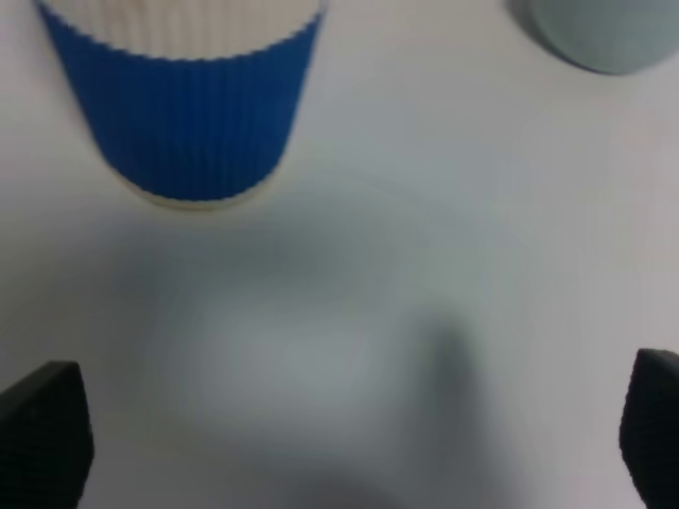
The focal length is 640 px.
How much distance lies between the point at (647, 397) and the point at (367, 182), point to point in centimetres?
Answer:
10 centimetres.
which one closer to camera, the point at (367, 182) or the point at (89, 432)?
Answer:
The point at (89, 432).
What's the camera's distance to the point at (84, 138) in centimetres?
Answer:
18 centimetres.
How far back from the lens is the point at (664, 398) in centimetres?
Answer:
11 centimetres.
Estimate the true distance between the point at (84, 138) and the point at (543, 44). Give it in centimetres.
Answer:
17 centimetres.
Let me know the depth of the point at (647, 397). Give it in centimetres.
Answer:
11 centimetres.
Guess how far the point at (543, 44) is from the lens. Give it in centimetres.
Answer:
24 centimetres.
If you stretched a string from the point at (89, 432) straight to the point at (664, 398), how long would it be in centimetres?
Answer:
10 centimetres.
